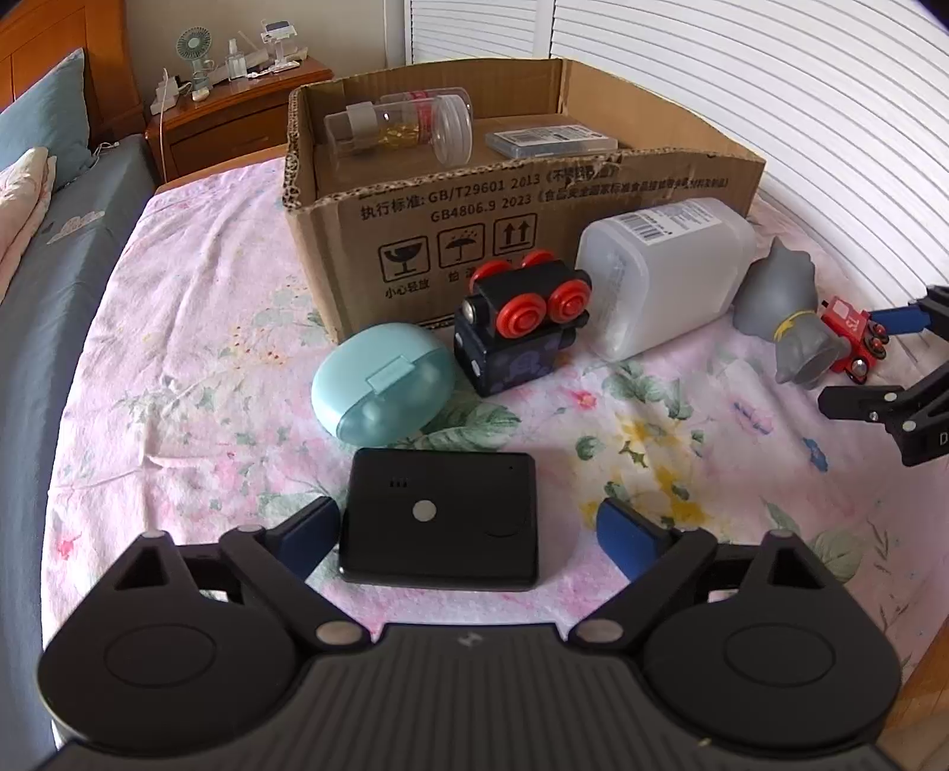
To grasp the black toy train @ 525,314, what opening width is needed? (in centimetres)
5.8
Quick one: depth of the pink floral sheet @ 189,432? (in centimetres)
17.0
